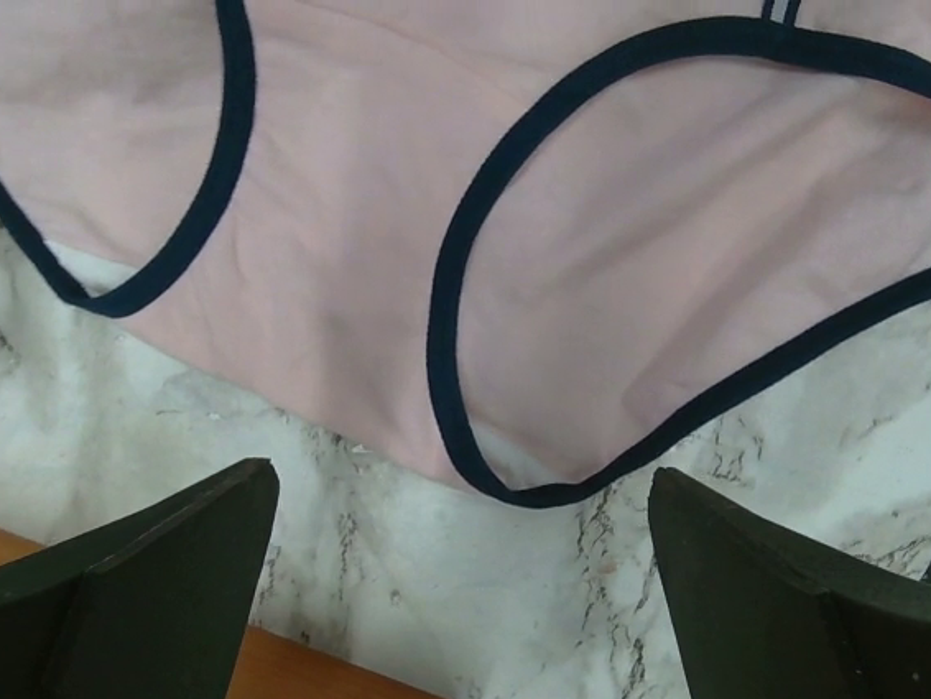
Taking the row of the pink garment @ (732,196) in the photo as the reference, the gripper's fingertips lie below it.
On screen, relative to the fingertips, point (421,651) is lower.
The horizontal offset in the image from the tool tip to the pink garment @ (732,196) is 7.2 centimeters right.
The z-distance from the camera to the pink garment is 16.7 centimeters.
